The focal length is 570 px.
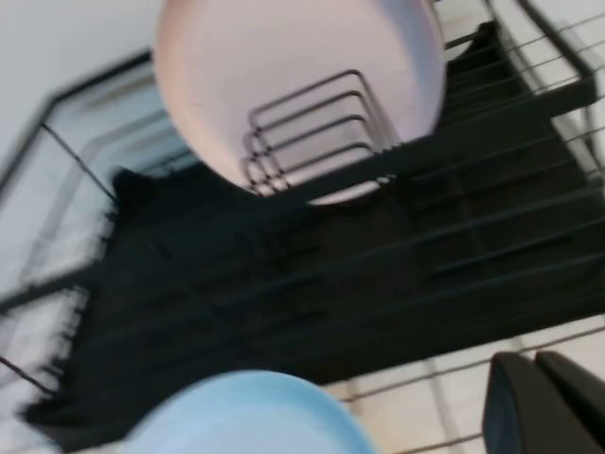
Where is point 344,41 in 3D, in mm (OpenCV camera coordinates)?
(31, -138, 430)

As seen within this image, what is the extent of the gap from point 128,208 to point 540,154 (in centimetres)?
42.4

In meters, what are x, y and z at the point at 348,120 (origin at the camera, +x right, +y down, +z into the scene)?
(0.036, -0.082, 0.445)

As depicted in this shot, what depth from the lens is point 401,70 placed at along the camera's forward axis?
42.2 cm

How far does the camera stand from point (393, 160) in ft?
0.939

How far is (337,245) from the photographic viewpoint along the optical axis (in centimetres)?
44.2

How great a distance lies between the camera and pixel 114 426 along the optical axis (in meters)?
0.409

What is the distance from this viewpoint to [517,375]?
0.330 feet

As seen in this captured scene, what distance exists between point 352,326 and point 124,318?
22.2 cm

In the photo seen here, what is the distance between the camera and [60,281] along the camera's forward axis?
339 millimetres

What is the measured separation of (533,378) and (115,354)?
408 mm

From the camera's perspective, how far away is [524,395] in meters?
0.094

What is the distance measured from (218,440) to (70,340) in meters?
0.230

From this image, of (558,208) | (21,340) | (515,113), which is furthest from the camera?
(21,340)

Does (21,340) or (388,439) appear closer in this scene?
(388,439)

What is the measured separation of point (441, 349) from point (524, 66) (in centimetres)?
27.7

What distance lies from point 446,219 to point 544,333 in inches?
4.39

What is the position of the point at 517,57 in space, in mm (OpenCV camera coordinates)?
(189, -149, 511)

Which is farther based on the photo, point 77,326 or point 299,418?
point 77,326

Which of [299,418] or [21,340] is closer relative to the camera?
[299,418]

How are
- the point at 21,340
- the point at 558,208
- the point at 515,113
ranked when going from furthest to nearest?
the point at 21,340, the point at 558,208, the point at 515,113

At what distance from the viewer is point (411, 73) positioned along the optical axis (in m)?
0.419

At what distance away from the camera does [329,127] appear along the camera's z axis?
0.450 m
